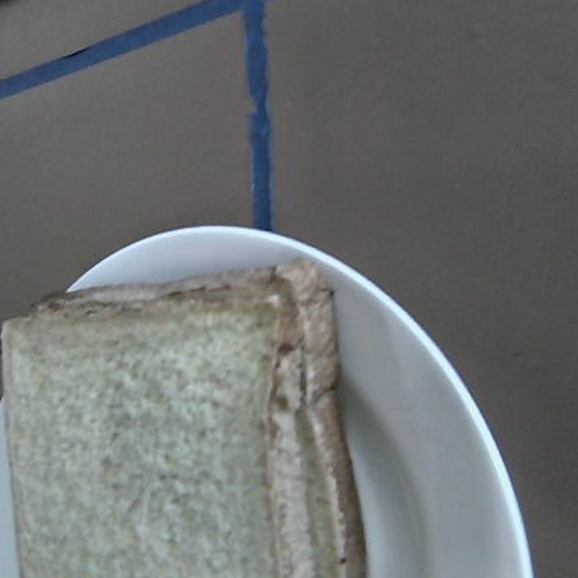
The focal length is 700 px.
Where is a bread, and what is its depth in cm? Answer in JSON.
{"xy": [181, 467], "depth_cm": 20.3}
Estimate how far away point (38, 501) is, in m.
0.22
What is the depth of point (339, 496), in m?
0.20
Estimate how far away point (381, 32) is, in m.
0.24
